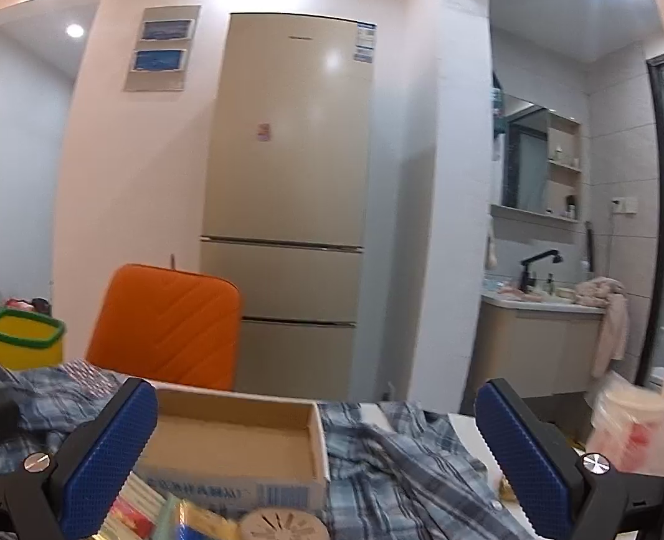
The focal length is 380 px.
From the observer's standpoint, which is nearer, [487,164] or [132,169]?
[487,164]

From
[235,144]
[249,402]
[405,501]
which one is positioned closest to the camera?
[405,501]

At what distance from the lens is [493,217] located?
1.784m

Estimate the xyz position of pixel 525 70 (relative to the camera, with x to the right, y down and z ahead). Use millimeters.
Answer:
(1100, -1120, 1741)

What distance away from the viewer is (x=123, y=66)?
1.496 m

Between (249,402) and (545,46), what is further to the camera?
(545,46)

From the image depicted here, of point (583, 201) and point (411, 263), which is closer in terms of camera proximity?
point (411, 263)

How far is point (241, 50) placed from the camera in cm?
110.3

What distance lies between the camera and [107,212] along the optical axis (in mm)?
1561

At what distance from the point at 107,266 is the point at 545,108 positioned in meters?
2.407

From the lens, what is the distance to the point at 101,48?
1.467m

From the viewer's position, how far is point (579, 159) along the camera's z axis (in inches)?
70.22

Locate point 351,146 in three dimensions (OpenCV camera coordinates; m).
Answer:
(0.065, -0.395, 1.184)

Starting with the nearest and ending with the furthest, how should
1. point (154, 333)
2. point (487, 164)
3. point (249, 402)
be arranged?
point (249, 402) → point (154, 333) → point (487, 164)

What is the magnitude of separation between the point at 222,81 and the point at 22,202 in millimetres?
2516

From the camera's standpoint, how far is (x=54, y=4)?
4.888ft

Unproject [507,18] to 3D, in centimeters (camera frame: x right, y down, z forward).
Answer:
(98.3, -138.2, 161.1)

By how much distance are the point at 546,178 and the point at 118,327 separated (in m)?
2.017

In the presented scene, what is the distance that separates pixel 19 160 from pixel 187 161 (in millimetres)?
2035

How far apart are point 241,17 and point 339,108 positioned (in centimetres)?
48.9

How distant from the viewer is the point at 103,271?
1.587 m

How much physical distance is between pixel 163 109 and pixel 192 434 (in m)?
1.593

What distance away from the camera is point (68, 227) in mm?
1540
